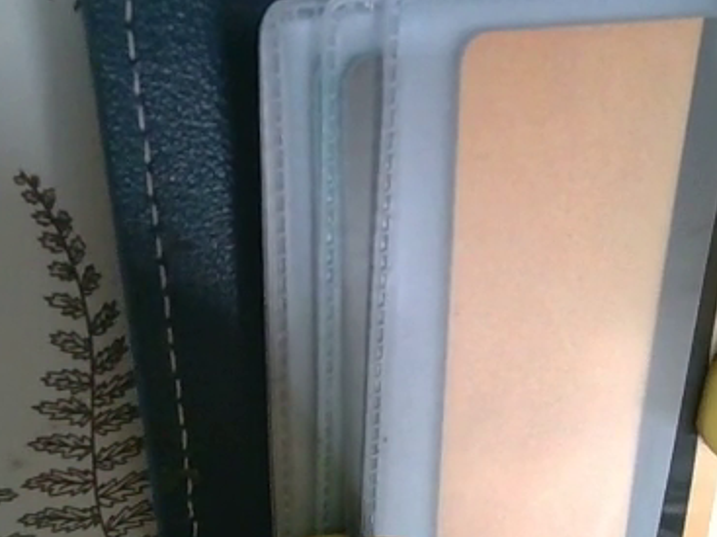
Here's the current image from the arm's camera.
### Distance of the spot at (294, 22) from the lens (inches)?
2.7 in

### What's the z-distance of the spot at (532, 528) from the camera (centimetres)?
10.3 cm

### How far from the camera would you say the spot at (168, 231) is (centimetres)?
7.1 cm

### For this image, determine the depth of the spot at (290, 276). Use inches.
2.9 in

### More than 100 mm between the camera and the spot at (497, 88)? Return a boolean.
false

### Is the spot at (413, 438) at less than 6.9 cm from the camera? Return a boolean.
false

